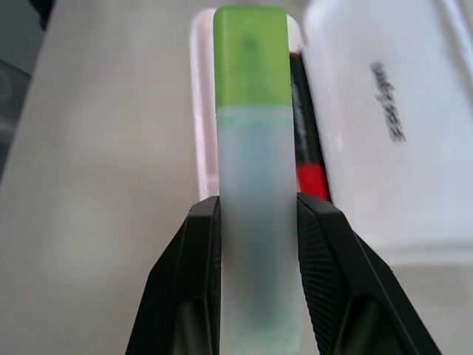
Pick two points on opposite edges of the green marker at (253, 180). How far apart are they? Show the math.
True span ≈ 2.4 cm
Edge pixels: (220, 181), (295, 179)
Span in the image = √((295 - 220)² + (181 - 179)²) = 75 px
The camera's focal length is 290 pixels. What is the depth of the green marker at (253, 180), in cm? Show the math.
Depth = focal length · true span / span in the image = 290 · 2.4 / 75 = 9.3 cm
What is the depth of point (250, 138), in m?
0.090
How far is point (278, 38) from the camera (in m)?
0.094
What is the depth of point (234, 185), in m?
0.090
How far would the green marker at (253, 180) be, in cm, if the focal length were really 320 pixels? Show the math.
Depth = focal length · true span / span in the image = 320 · 2.4 / 75 = 10.2 cm
